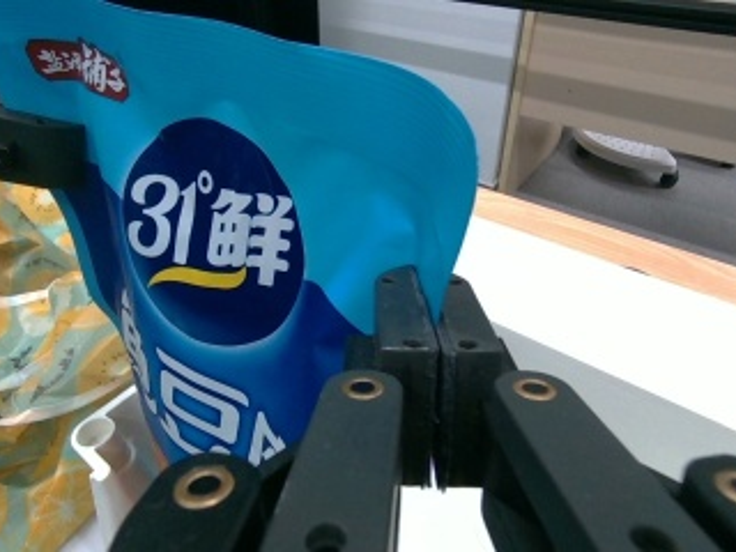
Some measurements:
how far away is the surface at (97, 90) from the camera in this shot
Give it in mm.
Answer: 157
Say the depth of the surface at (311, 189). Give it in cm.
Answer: 12.6
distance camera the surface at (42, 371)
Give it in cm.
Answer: 27.4
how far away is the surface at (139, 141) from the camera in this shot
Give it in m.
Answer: 0.158
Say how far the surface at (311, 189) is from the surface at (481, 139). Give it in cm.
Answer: 155.9
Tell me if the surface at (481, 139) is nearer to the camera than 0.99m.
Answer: No.
